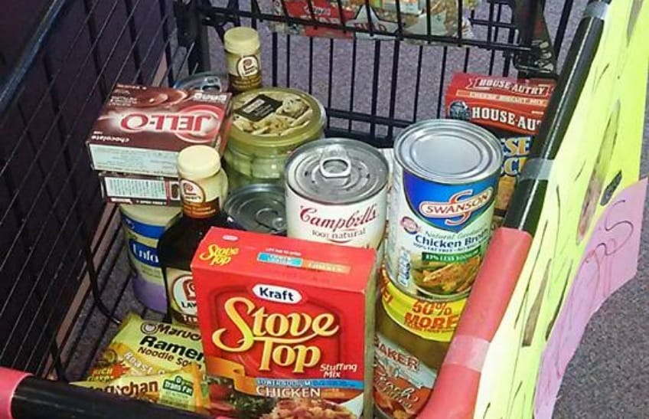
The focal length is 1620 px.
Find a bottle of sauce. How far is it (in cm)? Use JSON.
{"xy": [191, 227], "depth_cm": 123.0}
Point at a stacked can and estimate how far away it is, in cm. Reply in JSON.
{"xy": [337, 194], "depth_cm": 116.2}
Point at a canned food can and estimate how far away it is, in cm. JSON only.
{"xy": [441, 207], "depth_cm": 113.6}
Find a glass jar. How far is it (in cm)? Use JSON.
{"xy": [269, 133], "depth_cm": 129.8}
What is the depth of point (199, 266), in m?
1.103
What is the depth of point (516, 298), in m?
0.946
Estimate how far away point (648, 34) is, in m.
1.290
